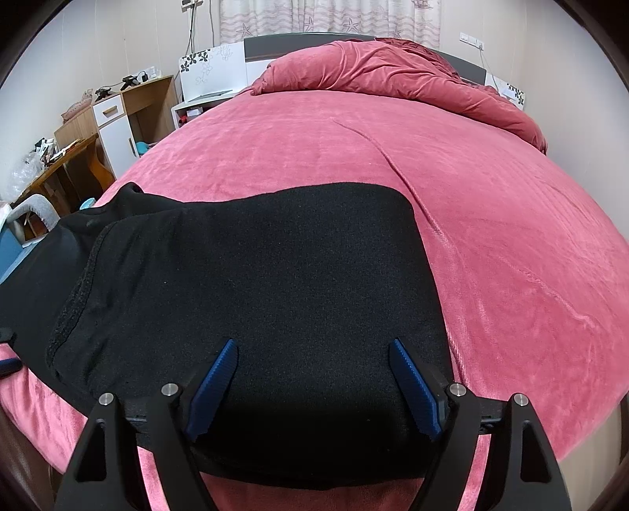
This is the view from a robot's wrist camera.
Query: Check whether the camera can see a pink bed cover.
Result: Yep
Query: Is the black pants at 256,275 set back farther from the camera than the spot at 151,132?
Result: Nope
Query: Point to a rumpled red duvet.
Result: 393,74
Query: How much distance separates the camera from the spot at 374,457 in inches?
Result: Approx. 3.1 inches
